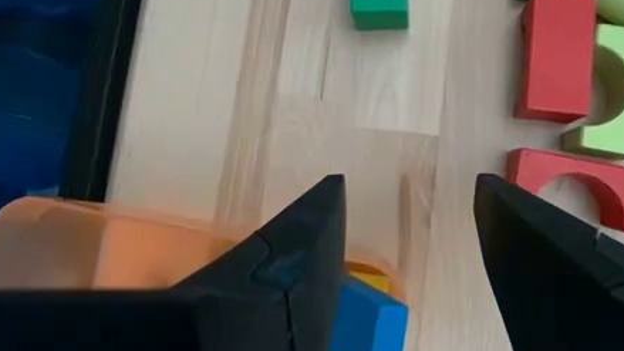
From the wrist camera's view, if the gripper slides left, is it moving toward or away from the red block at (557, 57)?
Away from

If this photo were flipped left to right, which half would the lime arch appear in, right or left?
Left

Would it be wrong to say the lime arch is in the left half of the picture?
Yes

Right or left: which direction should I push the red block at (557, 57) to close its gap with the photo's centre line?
Left

